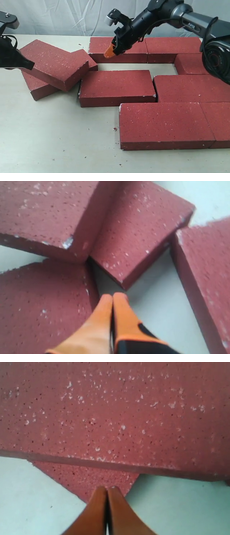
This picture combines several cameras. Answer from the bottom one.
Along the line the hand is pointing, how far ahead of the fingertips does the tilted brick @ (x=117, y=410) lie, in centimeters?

7.8 cm.

